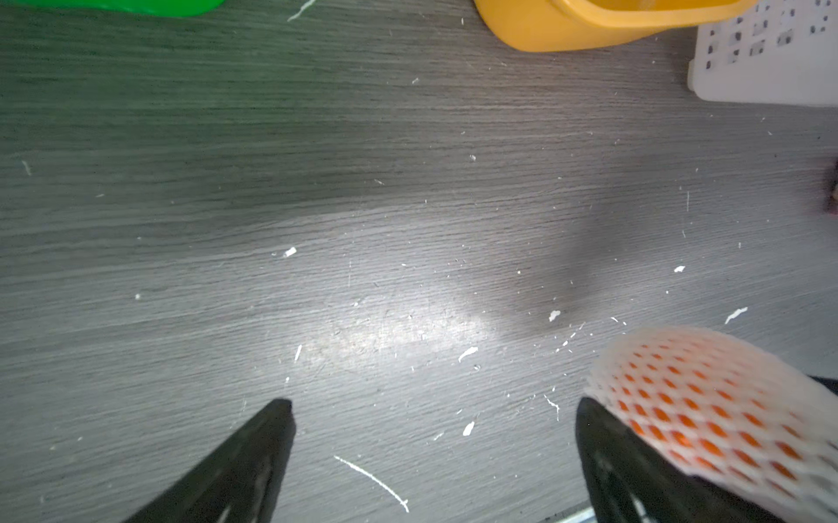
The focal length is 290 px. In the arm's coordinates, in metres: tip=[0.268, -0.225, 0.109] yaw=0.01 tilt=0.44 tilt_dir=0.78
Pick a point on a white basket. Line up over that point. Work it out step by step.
White basket: pixel (766, 55)
Where the gripper would land: (377, 314)
Offset right in the picture ≈ 0.221 m
Offset up in the picture ≈ 0.143 m
Picture right, in the arm's axes = (cos(yaw), sin(yaw)) = (cos(0.01), sin(0.01)) = (1.000, 0.010)
Picture up, in the arm's axes = (-sin(yaw), cos(yaw)) = (-0.010, 1.000)
Move = offset right · picture right + offset up · picture up = 0.221 · (1.000, 0.010) + 0.143 · (-0.010, 1.000) = (0.220, 0.145) m
Goal = tip + move = (0.268, -0.225) + (0.220, 0.145) = (0.488, -0.080) m
Length of the move = √(0.220² + 0.145²) = 0.263 m
Lined up to begin with (within 0.02 m)? 0.263 ≥ 0.02, so no
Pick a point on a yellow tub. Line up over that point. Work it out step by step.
Yellow tub: pixel (534, 24)
Where the gripper would land: (377, 314)
Offset right in the picture ≈ 0.071 m
Offset up in the picture ≈ 0.142 m
Picture right, in the arm's axes = (cos(yaw), sin(yaw)) = (cos(0.01), sin(0.01)) = (1.000, 0.010)
Picture up, in the arm's axes = (-sin(yaw), cos(yaw)) = (-0.010, 1.000)
Move = offset right · picture right + offset up · picture up = 0.071 · (1.000, 0.010) + 0.142 · (-0.010, 1.000) = (0.070, 0.143) m
Goal = tip + move = (0.268, -0.225) + (0.070, 0.143) = (0.338, -0.082) m
Length of the move = √(0.070² + 0.143²) = 0.159 m
Lined up to begin with (within 0.02 m)? 0.159 ≥ 0.02, so no
